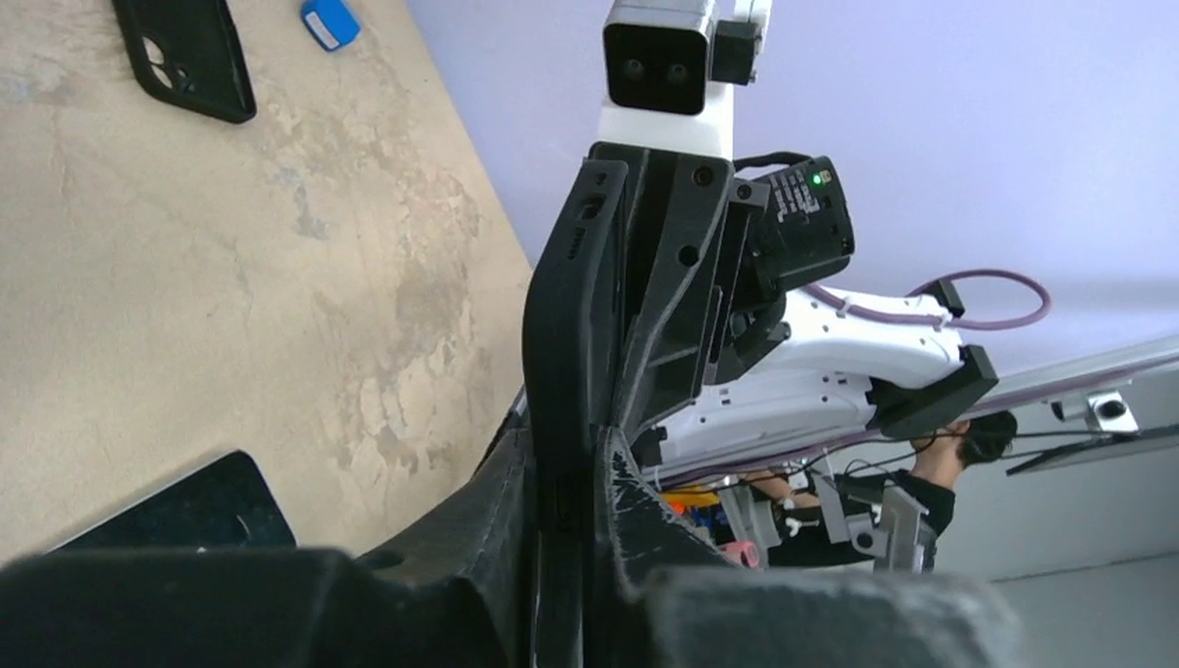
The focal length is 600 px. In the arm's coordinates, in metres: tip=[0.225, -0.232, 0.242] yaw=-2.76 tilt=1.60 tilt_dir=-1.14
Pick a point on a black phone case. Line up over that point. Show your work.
Black phone case: pixel (198, 80)
Going straight down, the gripper lands at: (10, 611)
Gap right in the image ≈ -0.090 m (as if seen from straight overhead; perspective puts the point's pixel right of the landing spot)
Gap up in the image ≈ 0.291 m
Image right, in the arm's axes = (cos(yaw), sin(yaw)) = (cos(-2.76), sin(-2.76)) = (-0.928, -0.372)
Image up, in the arm's axes = (-sin(yaw), cos(yaw)) = (0.372, -0.928)
Move = gap right · image right + gap up · image up = -0.090 · (-0.928, -0.372) + 0.291 · (0.372, -0.928) = (0.192, -0.237) m
Target = tip + move = (0.225, -0.232) + (0.192, -0.237) = (0.417, -0.469) m
Distance to move = √(0.192² + (-0.237)²) = 0.305 m
Already lined up (within 0.02 m)? 0.305 ≥ 0.02, so no
